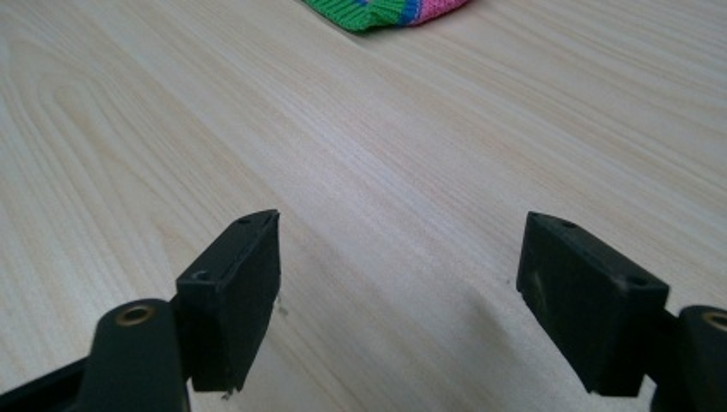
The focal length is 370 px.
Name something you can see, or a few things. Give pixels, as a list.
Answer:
- garment [386,9]

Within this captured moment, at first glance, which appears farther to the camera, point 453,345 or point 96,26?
point 96,26

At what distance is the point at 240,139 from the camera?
15.6 centimetres

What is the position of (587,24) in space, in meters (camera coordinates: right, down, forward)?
(0.113, -0.091, 0.186)

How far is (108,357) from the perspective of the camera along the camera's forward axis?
0.052 m

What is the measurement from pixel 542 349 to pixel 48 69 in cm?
24.8

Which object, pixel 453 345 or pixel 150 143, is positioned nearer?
pixel 453 345

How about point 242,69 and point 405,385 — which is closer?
point 405,385

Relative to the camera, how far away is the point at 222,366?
6.6cm

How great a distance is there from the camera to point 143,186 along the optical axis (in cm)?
14.6

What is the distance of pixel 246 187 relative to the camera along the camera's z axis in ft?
0.471

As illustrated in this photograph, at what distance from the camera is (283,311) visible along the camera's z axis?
4.68 inches

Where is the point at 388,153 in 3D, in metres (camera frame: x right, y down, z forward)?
(0.010, -0.021, 0.149)

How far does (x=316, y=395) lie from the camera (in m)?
0.106

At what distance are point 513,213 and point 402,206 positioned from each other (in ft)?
0.131

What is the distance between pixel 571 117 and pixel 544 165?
3.0 centimetres

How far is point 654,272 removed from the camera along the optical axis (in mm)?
121

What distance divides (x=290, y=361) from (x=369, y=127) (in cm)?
9.4
